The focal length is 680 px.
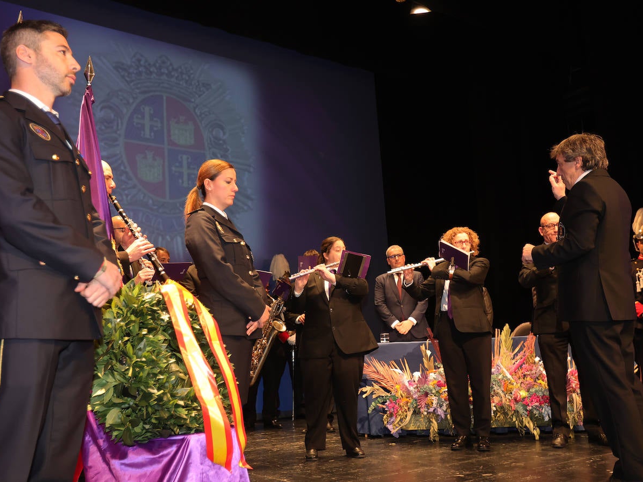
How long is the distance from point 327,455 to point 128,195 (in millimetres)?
3263

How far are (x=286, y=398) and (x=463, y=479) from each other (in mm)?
4709

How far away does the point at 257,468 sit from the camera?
13.9 ft

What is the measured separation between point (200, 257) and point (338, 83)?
6.16 metres

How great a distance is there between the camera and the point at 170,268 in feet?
12.9

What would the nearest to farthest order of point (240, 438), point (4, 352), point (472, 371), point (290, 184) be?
1. point (4, 352)
2. point (240, 438)
3. point (472, 371)
4. point (290, 184)

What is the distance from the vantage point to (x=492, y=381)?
5297 mm

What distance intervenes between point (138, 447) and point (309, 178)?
628 cm

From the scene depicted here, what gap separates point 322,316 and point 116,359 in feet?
7.94

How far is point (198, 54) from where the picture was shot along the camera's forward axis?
7.34m

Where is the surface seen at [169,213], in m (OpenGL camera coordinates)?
(-1.54, 0.28, -6.85)

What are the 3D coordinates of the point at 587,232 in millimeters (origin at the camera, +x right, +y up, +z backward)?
(1241, 42, -3201)

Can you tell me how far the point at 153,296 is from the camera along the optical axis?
246cm

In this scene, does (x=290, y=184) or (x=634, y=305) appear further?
(x=290, y=184)

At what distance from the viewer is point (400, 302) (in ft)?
22.8

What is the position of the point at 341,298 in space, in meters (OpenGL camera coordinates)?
(0.13, -0.40, -4.67)

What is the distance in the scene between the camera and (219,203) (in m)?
3.55

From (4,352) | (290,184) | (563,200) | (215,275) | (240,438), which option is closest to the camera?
(4,352)

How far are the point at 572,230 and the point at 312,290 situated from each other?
1968mm

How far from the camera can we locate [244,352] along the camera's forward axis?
3.26 metres

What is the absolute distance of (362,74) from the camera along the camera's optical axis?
930 centimetres

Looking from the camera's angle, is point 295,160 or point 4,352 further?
point 295,160
